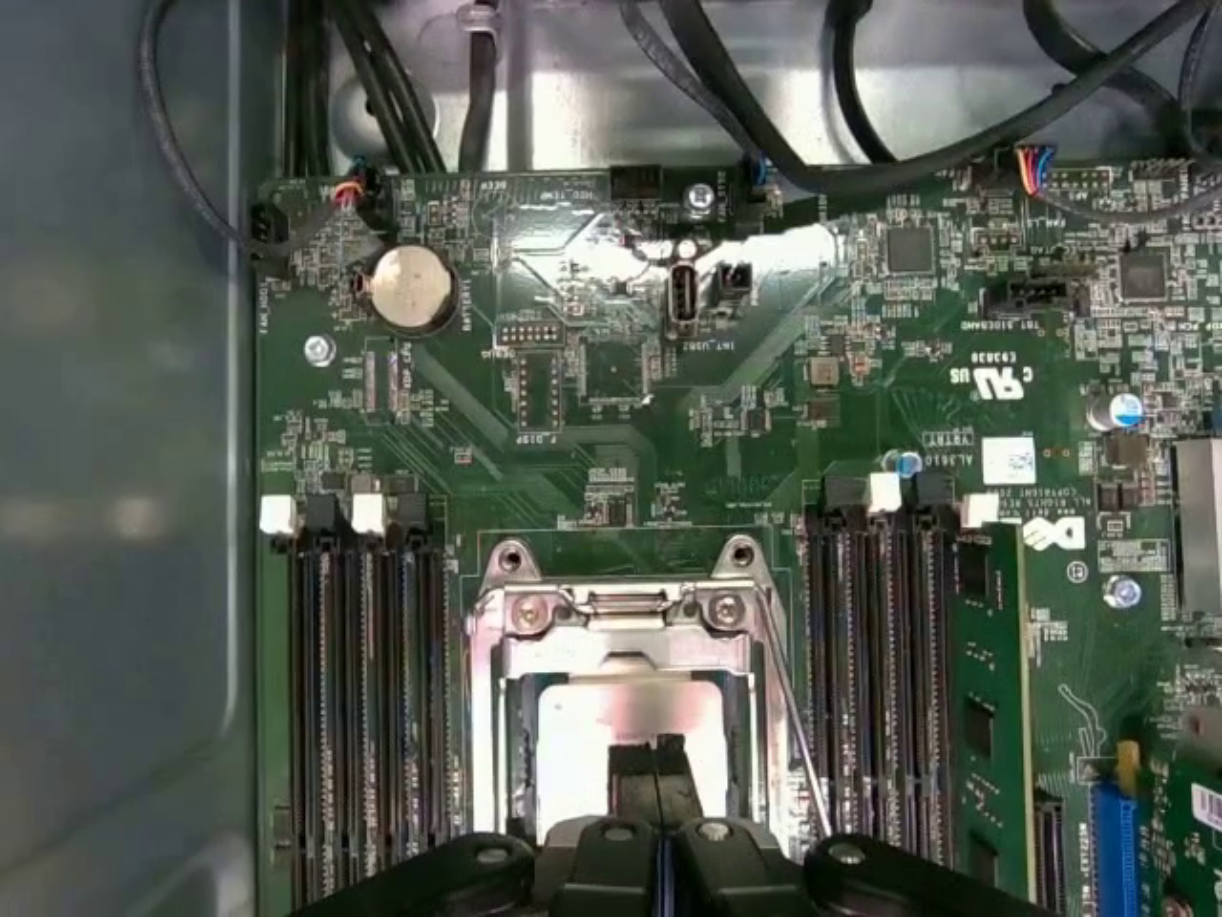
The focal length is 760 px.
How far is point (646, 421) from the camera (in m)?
0.186
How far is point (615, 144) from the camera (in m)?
0.203
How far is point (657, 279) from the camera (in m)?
0.187
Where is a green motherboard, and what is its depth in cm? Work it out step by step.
Position in the image: (930, 392)
Endpoints: (262, 541), (1179, 541)
Apparent size = 1179 - 262 = 917 px
True size ≈ 21.9 cm
Depth = focal length * true size / apparent size = 760 * 21.9 / 917 = 18.2 cm
